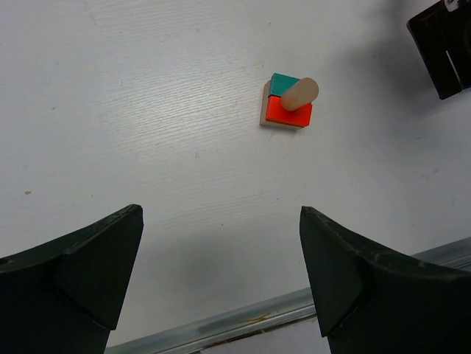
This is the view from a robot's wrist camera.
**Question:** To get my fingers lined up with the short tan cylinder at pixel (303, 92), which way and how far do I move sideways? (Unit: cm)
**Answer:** Close to 7.6 centimetres to the right.

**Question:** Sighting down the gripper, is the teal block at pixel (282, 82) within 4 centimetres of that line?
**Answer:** no

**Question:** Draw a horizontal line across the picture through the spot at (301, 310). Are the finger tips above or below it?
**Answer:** In the picture, the finger tips are above the spot at (301, 310).

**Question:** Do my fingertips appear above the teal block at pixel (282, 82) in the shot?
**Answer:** No.

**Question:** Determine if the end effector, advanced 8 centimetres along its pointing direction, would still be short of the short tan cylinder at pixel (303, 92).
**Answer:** yes

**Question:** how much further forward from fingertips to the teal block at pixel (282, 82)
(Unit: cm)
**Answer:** Estimated 20.9 centimetres.

